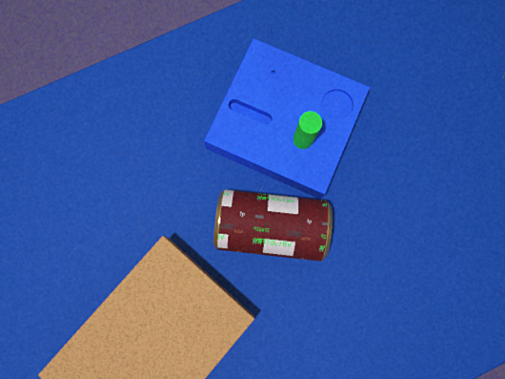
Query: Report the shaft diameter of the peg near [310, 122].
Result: 2.3 cm
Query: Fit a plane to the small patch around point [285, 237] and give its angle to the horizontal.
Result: 25°
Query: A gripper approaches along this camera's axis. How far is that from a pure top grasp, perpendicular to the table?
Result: 9°
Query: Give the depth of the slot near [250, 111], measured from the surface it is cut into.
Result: 1.5 cm
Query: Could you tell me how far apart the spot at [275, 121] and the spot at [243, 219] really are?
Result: 12.1 cm
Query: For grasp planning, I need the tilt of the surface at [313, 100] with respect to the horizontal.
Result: 0°
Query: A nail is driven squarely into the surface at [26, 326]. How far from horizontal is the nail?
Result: 90°
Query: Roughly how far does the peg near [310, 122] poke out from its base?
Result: 6.9 cm
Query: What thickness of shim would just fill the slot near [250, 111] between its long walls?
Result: 1.4 cm
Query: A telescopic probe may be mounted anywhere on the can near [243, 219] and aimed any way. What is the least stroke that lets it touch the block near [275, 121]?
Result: 0.6 cm
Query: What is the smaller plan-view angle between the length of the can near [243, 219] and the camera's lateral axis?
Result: 6°
